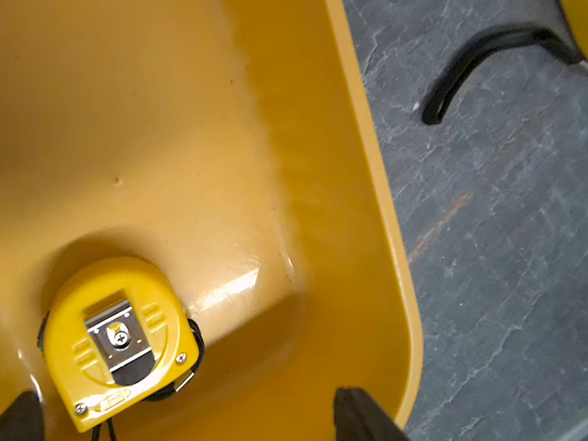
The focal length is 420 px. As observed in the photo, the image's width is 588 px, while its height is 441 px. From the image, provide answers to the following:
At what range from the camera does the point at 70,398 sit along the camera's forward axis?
153 mm

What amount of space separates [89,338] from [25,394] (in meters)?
0.073

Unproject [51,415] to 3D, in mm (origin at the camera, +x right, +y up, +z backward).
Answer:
(-106, -81, -170)

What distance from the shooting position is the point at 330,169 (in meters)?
0.166

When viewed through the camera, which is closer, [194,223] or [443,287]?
[194,223]

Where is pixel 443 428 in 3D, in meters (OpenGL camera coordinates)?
(0.080, -0.111, -0.282)

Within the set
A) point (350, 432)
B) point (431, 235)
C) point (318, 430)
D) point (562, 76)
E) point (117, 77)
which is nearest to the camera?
point (350, 432)

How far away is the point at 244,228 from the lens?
198 millimetres

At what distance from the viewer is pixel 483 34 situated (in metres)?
0.245

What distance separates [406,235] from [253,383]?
108mm

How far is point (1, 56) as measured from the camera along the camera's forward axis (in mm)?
135

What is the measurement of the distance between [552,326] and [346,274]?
0.578 ft

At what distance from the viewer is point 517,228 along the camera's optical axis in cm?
28.0

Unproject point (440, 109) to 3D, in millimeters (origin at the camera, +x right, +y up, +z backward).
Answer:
(71, 54, -235)

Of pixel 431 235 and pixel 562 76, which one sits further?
pixel 562 76

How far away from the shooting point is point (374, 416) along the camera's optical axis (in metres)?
0.092

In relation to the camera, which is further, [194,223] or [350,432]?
[194,223]

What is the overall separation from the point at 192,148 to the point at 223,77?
0.106 feet

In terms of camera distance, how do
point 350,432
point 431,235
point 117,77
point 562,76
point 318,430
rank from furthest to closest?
point 562,76 → point 431,235 → point 318,430 → point 117,77 → point 350,432

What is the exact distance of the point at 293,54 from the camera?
0.152 meters

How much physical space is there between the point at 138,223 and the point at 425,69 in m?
0.163

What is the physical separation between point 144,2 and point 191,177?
0.239 feet

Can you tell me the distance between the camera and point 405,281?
0.165 meters
